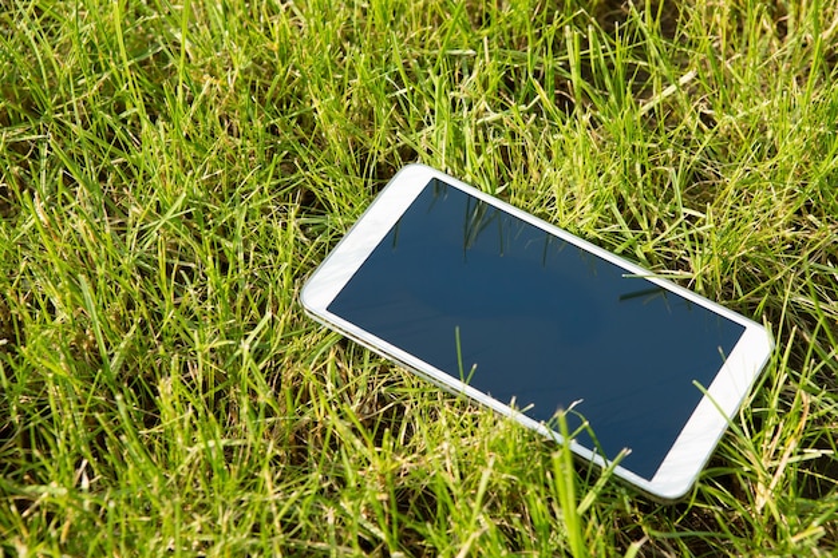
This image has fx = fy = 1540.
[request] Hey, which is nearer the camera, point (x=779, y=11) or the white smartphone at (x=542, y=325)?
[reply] white smartphone at (x=542, y=325)
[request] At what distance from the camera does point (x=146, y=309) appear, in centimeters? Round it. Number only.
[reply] 53
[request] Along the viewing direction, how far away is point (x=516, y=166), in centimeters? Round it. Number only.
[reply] 58
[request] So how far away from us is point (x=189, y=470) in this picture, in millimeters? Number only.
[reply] 489
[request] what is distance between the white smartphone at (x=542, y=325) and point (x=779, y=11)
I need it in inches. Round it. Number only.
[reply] 8
